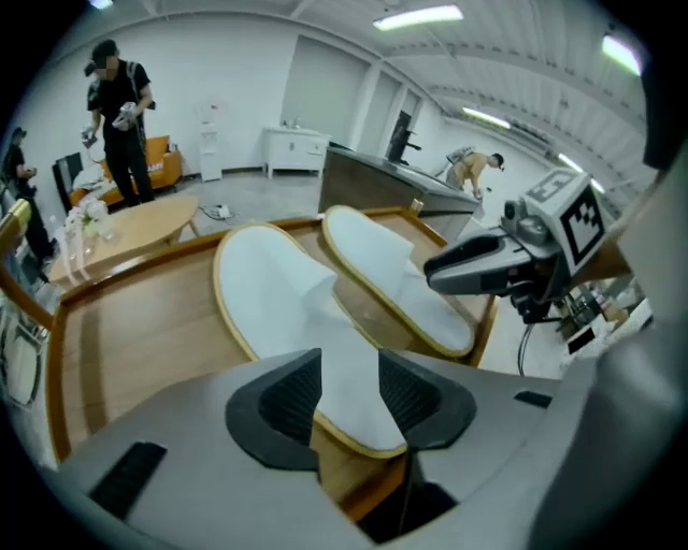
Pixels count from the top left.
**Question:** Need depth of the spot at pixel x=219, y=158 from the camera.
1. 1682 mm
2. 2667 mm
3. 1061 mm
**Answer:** 1

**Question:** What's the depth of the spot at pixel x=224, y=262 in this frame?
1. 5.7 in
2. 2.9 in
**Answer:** 1

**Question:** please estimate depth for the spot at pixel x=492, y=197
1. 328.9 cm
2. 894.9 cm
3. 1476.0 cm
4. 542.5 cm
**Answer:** 1

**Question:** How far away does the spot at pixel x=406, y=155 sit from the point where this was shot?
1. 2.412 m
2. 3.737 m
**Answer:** 2

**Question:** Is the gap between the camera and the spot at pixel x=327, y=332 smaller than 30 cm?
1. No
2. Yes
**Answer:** 2

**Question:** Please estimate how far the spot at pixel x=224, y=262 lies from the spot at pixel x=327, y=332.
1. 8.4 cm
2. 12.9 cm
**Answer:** 2

